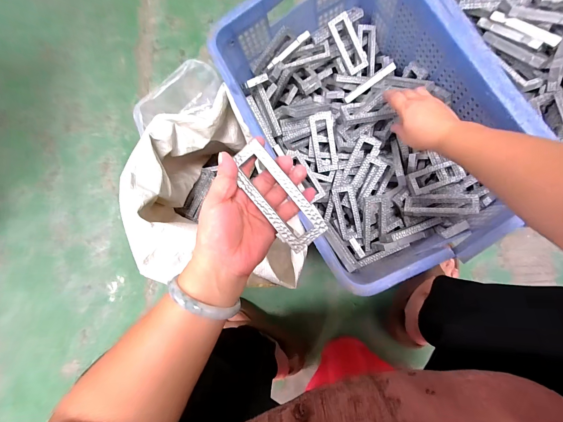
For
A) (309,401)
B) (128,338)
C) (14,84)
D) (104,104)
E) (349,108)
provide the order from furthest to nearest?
(14,84)
(104,104)
(349,108)
(128,338)
(309,401)

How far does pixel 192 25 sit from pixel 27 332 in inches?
42.39

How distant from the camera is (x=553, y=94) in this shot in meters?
0.413

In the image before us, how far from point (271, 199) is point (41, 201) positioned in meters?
0.903

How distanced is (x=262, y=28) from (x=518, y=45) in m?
0.442

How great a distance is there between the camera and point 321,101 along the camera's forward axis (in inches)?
23.63

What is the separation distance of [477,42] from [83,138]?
3.297ft

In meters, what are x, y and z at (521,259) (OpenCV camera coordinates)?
(0.526, 0.106, 0.577)

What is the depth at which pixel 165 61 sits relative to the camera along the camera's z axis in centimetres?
77.6

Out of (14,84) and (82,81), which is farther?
(14,84)

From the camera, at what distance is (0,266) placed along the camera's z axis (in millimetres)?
863

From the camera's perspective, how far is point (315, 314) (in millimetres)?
674

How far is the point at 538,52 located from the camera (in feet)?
1.424

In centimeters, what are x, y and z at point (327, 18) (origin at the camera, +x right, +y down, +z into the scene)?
(9.9, -41.1, 56.2)

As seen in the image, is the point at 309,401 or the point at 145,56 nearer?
the point at 309,401

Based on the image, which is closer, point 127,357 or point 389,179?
point 127,357

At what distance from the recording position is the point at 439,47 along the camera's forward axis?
16.84 inches

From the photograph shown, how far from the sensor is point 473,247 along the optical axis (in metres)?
0.362

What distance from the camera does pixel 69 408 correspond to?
0.196m

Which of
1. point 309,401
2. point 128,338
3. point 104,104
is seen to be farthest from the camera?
point 104,104

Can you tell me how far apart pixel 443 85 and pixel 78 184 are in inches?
39.97

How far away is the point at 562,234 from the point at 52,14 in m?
1.445

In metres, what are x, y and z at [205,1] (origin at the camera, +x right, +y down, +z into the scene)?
(-0.231, -0.640, 0.806)
